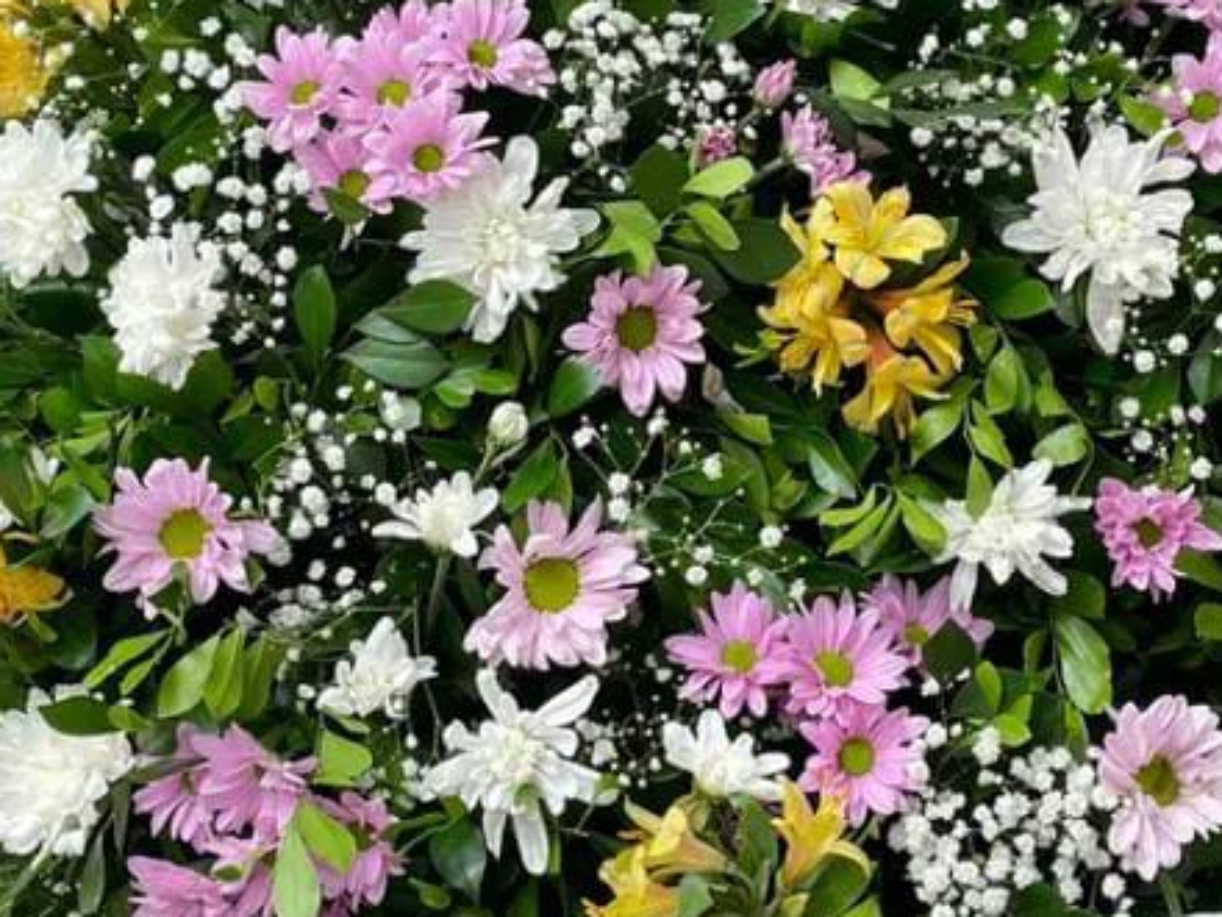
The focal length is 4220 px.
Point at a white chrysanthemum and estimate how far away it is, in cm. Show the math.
Pixel: (1106, 220)
Edges: (1103, 123), (1109, 348)
Size in pixels = sqrt((1109 - 1103)^2 + (348 - 123)^2) = 225 px
Actual size ≈ 8.2 cm
Depth = focal length * actual size / size in pixels = 4220 * 8.2 / 225 = 153.8 cm
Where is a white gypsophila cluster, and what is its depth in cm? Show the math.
Pixel: (1001, 840)
Edges: (923, 910), (1087, 762)
Size in pixels = sqrt((1087 - 923)^2 + (910 - 762)^2) = 221 px
Actual size ≈ 7.9 cm
Depth = focal length * actual size / size in pixels = 4220 * 7.9 / 221 = 150.9 cm
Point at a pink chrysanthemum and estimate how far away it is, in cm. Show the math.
Pixel: (179, 534)
Edges: (93, 515), (273, 554)
Size in pixels = sqrt((273 - 93)^2 + (554 - 515)^2) = 184 px
Actual size ≈ 6.5 cm
Depth = focal length * actual size / size in pixels = 4220 * 6.5 / 184 = 149.1 cm
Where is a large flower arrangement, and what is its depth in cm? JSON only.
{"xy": [648, 654], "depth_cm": 152.7}
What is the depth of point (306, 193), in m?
1.512
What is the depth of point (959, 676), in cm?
153.0
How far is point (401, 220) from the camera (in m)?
1.529
